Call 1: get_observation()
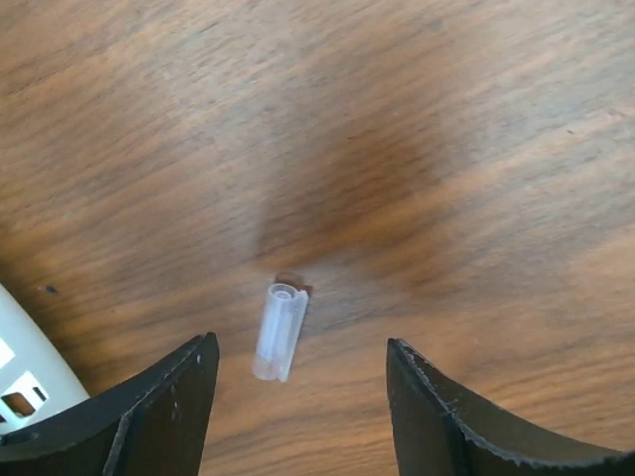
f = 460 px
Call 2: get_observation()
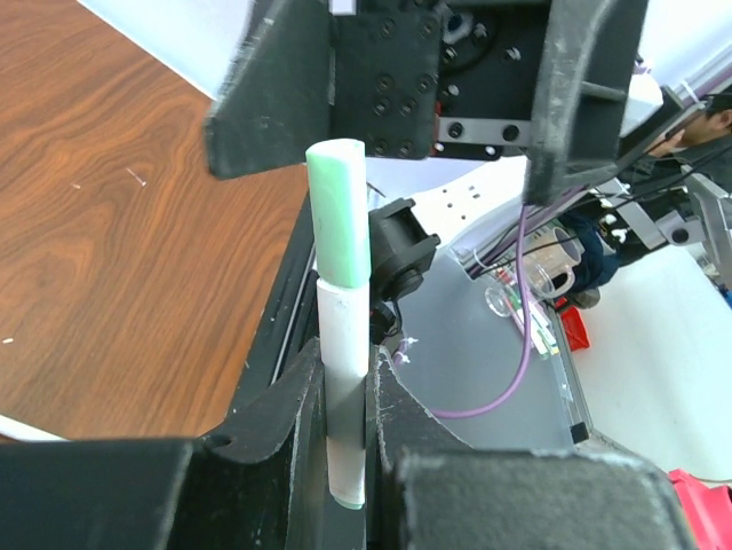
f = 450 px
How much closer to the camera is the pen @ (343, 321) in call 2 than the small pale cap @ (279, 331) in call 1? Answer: 74 millimetres
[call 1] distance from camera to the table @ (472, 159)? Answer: About 143 millimetres
